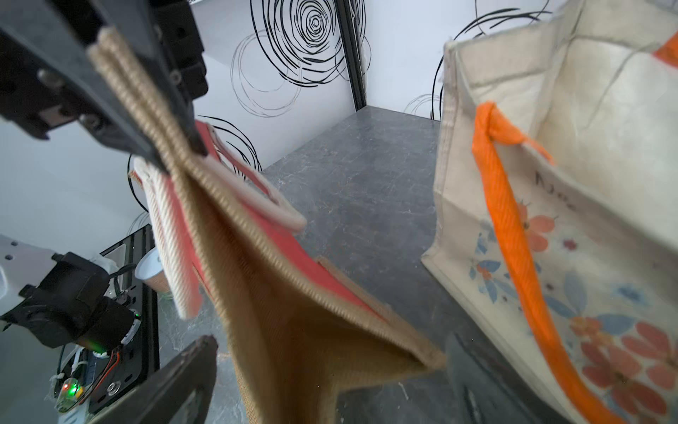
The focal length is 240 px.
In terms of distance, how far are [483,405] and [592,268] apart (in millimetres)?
160

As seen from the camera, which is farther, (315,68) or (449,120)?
(315,68)

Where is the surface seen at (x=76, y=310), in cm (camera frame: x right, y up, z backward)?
(-33.0, -12.0, -30.5)

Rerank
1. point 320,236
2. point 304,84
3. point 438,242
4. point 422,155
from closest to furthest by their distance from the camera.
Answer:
point 438,242, point 320,236, point 422,155, point 304,84

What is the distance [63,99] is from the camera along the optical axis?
112mm

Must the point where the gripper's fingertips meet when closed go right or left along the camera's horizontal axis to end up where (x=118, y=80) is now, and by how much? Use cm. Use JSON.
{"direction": "left", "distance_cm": 7.7}

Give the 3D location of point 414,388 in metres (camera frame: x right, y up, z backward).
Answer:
(0.085, -0.170, -0.244)

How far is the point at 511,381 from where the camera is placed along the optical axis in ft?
0.230

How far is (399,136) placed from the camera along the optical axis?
590mm

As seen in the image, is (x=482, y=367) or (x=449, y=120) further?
(x=449, y=120)

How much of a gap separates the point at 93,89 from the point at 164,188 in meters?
0.052

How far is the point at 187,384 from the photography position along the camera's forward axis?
0.252ft

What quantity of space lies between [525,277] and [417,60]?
61.5cm

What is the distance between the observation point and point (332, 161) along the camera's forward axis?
596 millimetres

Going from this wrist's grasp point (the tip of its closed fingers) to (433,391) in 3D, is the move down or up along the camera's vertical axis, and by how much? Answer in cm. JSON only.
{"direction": "down", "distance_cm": 11.9}

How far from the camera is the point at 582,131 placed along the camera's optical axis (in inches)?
7.70

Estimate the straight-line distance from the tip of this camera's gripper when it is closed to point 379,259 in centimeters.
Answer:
27.7

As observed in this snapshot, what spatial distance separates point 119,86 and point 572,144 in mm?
307

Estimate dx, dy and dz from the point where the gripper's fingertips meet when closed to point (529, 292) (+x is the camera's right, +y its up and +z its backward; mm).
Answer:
(124, 3, -54)

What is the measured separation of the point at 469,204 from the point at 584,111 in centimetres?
10.7

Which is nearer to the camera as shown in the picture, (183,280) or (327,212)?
(183,280)

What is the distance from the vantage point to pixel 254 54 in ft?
2.003

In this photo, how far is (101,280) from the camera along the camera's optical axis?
338mm

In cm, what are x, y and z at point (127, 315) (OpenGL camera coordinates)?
(-32.8, -15.6, -37.8)

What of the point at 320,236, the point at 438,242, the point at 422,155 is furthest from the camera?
the point at 422,155

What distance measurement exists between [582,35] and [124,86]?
0.300 meters

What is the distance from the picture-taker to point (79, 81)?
8.5 cm
